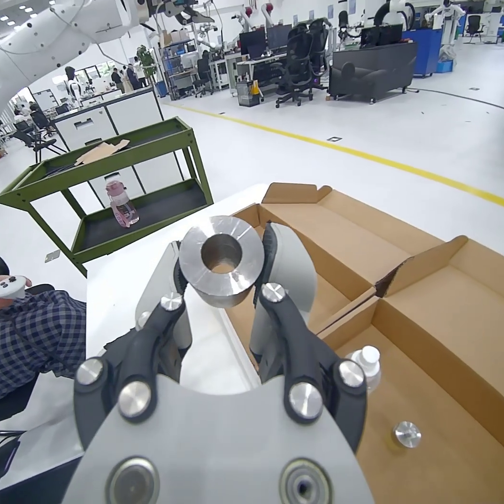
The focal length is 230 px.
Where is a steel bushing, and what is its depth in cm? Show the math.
Position in the image: (239, 286)
Edges: (191, 285), (255, 231)
Size in pixels = √((255 − 191)² + (285 − 231)²) = 84 px
Physical size ≈ 3.9 cm
Distance from the camera = focal length × physical size / size in pixels = 230 × 3.9 / 84 = 10.7 cm
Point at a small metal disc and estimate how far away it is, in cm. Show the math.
Position in the image: (407, 435)
Edges: (396, 424), (418, 445)
Size in pixels = √((418 − 396)² + (445 − 424)²) = 30 px
Physical size ≈ 2.9 cm
Distance from the camera = focal length × physical size / size in pixels = 230 × 2.9 / 30 = 22.2 cm
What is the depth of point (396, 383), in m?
0.28
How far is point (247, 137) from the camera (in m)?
3.02
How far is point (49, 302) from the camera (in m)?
0.57
